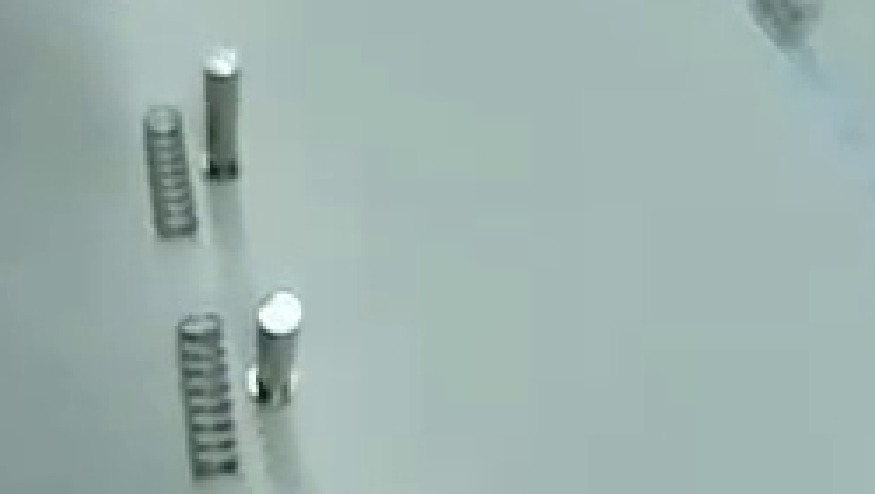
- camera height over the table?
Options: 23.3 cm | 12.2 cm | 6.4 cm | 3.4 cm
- 23.3 cm
